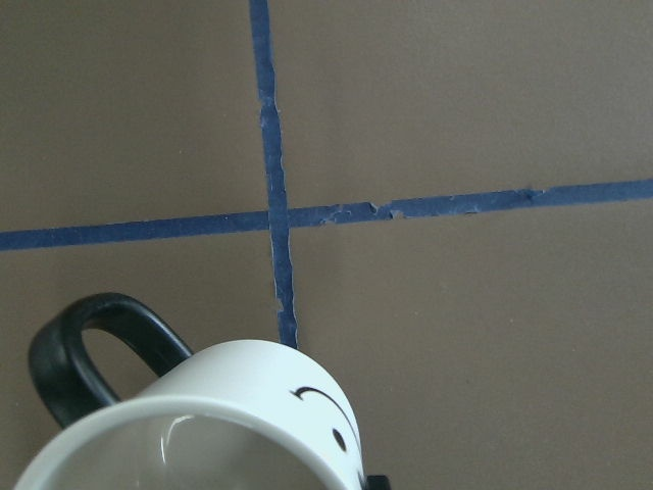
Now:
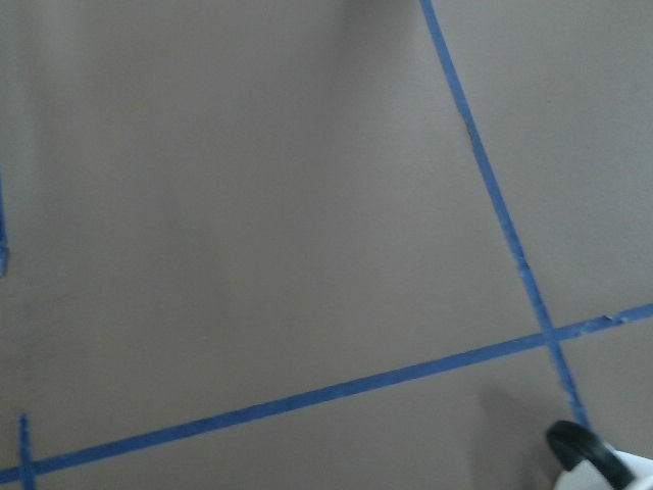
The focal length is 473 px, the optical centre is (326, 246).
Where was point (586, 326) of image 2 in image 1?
[336, 213]
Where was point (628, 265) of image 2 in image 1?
[427, 135]
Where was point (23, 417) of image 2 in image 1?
out of view
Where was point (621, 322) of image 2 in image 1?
[393, 216]
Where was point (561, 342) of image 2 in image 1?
[293, 229]
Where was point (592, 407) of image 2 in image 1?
[314, 326]
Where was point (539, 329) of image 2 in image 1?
[267, 206]
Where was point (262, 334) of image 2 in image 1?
out of view
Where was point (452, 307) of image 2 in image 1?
[151, 155]
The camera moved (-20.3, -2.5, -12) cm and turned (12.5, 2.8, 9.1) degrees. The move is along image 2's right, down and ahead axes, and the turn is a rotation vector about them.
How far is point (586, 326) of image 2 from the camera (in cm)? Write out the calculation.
In image 1: (336, 213)
Lens distortion: small
Without the rotation = (336, 213) rotated by (-12.5, -2.8, -9.1) degrees = (316, 317)
Shift in x = 316 - 586 = -270 px
Pixels from centre = 316 - 326 = -10 px
Depth = (focal length × move right - pixels from centre × move ahead) / shift = (473 × (-20.3) - (-10) × (-12)) / (-270) = (-9601.9 - 120) / (-270) = -9721.9 / (-270) = 36.0 cm
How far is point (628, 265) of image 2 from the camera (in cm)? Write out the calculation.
In image 1: (427, 135)
Lens distortion: small
Without the rotation = (427, 135) rotated by (-12.5, -2.8, -9.1) degrees = (390, 228)
Shift in x = 390 - 628 = -238 px
Pixels from centre = 390 - 326 = 64 px
Depth = (focal length × move right - pixels from centre × move ahead) / shift = (473 × (-20.3) - 64 × (-12)) / (-238) = (-9601.9 - (-768)) / (-238) = -8833.9 / (-238) = 37.1 cm
